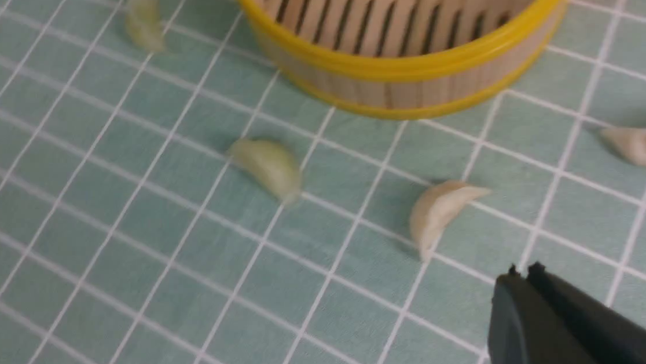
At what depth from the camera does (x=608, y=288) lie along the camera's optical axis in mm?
295

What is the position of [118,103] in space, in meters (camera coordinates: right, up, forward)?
(-0.151, 0.058, 0.388)

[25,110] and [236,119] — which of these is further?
[25,110]

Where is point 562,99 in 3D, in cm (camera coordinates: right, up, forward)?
(15.1, 5.2, 33.5)

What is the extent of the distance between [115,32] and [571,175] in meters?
0.34

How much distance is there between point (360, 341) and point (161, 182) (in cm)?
17.1

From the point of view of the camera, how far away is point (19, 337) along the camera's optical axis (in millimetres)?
341

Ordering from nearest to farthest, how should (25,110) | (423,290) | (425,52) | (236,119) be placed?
(423,290), (425,52), (236,119), (25,110)

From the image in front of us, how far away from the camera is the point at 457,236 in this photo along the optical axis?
12.49 inches

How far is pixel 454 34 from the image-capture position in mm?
338

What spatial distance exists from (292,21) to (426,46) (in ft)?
0.30

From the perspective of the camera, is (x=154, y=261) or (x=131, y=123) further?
(x=131, y=123)

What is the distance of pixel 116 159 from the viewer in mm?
372

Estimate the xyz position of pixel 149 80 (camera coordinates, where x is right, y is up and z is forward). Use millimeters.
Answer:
(-129, 75, 390)

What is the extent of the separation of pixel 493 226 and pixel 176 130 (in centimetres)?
22.3

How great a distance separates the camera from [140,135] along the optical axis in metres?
0.38

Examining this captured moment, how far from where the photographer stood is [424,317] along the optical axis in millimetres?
305

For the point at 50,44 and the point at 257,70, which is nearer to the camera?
the point at 257,70

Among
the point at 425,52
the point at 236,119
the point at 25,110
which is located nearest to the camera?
the point at 425,52

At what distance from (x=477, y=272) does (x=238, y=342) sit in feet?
0.49

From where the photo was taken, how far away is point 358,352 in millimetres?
305

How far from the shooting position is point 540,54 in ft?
1.14
